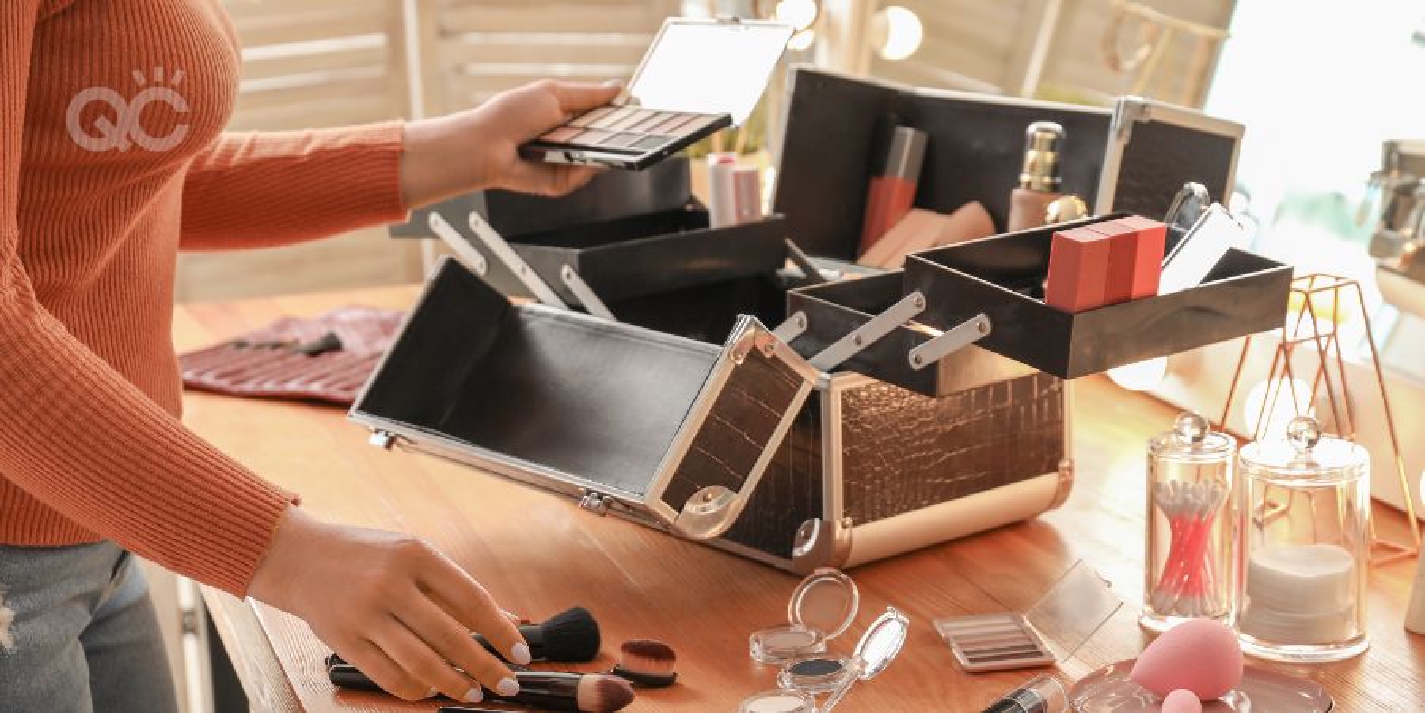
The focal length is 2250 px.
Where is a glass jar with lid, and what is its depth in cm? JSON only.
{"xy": [1305, 547], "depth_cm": 110.4}
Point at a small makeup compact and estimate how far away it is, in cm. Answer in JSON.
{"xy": [675, 94], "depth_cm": 129.9}
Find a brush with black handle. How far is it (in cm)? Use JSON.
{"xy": [551, 639], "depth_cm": 109.7}
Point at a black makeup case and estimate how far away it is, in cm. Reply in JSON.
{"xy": [833, 355], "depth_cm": 113.5}
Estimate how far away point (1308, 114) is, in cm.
133.3
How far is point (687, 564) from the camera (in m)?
1.21
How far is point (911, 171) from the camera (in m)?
1.39
